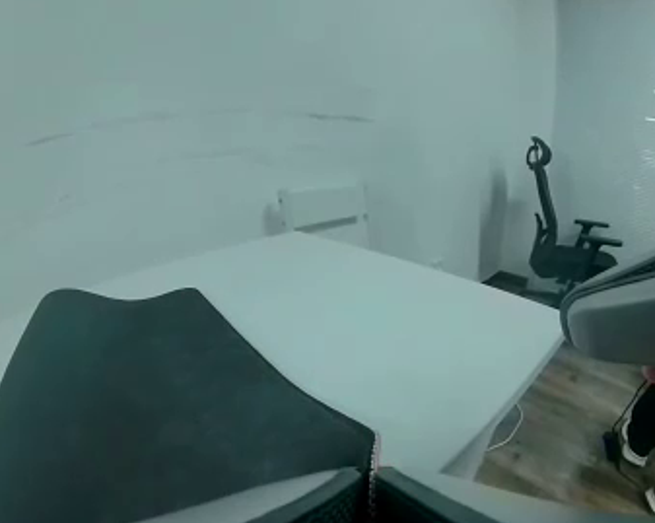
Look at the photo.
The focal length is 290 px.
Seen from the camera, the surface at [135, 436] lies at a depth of 147 millimetres.
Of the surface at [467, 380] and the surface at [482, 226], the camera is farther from the surface at [482, 226].
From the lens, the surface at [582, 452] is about 693 millimetres away.
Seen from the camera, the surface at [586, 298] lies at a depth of 92 millimetres.
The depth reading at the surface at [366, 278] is 394 millimetres.
